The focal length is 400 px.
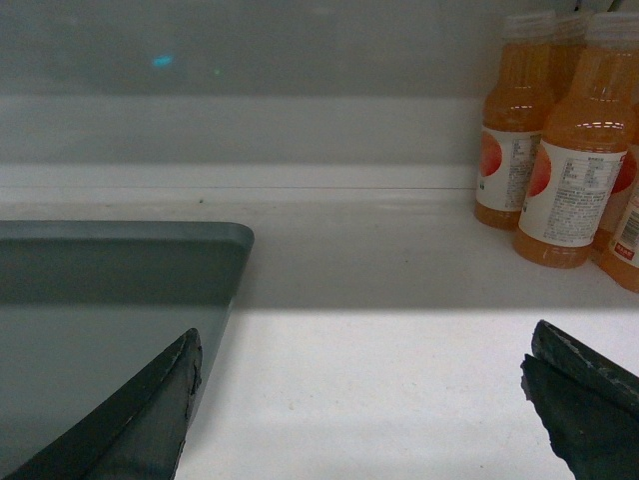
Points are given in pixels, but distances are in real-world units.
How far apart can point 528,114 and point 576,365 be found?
0.337m

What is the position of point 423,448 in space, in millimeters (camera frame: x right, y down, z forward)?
(50, 106, 209)

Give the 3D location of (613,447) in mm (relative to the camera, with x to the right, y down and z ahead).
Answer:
(53, 37, 74)

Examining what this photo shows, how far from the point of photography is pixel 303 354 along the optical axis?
0.268 metres

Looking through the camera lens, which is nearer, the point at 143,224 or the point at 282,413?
the point at 282,413

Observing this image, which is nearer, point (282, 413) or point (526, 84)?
point (282, 413)

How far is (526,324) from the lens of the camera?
0.972 ft

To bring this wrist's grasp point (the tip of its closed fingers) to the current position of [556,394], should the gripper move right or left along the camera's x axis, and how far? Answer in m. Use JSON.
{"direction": "right", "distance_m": 0.041}

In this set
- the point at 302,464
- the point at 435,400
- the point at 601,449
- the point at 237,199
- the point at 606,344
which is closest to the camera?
the point at 601,449

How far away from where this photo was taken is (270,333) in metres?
0.285

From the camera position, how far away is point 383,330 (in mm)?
290

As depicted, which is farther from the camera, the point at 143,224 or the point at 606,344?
the point at 143,224

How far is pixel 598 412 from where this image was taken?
0.251 feet

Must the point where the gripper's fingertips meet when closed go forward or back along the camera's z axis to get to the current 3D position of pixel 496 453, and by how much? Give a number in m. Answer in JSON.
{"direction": "forward", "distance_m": 0.105}

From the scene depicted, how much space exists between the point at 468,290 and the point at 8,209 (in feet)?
1.702

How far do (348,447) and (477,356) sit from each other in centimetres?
11.1

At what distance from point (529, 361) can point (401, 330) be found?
195mm

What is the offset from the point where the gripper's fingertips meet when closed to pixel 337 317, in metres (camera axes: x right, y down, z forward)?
(-0.002, 0.031, 0.201)

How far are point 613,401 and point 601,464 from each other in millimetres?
14

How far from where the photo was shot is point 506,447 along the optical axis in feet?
0.685

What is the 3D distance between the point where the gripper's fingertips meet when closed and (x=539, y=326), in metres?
0.043

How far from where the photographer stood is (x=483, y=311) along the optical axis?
12.22 inches

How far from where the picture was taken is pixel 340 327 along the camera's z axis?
292mm

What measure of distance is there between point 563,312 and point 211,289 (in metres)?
0.279

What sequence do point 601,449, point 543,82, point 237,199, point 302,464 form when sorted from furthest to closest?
point 237,199 > point 543,82 > point 302,464 > point 601,449

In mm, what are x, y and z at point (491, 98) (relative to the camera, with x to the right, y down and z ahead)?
(155, -140, 378)

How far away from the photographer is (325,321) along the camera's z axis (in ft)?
0.980
